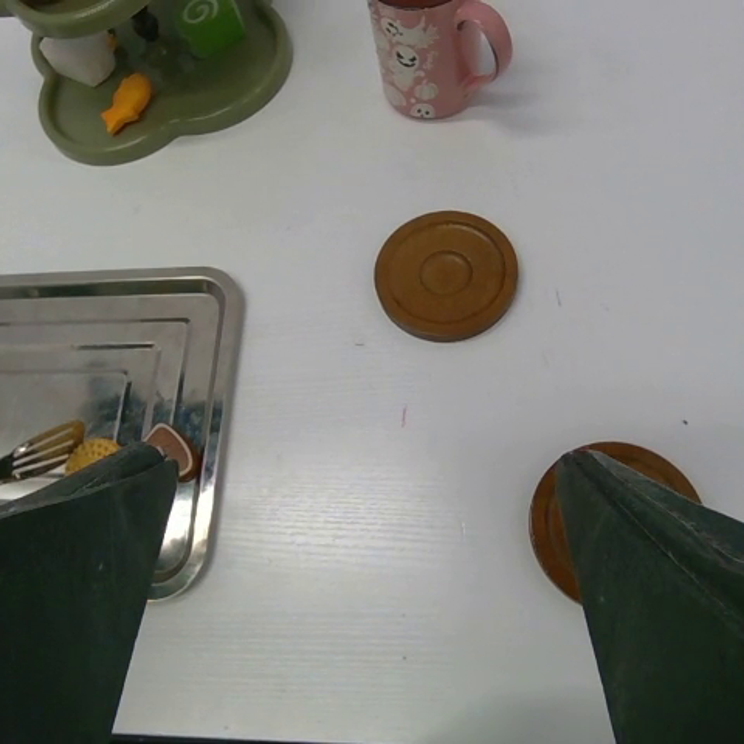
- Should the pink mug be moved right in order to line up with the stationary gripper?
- nope
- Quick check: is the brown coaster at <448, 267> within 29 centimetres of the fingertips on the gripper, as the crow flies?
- nope
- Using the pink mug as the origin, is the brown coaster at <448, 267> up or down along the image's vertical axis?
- down
